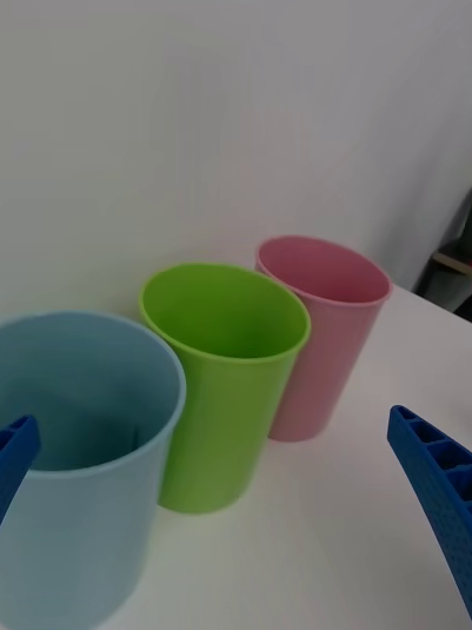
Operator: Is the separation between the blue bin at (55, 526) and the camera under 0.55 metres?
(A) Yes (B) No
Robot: A
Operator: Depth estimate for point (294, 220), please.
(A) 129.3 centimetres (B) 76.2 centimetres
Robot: B
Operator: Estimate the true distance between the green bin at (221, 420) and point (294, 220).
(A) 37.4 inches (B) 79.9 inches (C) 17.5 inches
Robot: C
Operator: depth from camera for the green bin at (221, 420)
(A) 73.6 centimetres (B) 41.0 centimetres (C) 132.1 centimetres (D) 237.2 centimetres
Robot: B
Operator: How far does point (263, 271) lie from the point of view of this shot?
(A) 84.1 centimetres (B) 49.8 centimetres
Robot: B
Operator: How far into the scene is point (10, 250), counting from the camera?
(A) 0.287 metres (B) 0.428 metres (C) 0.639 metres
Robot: B
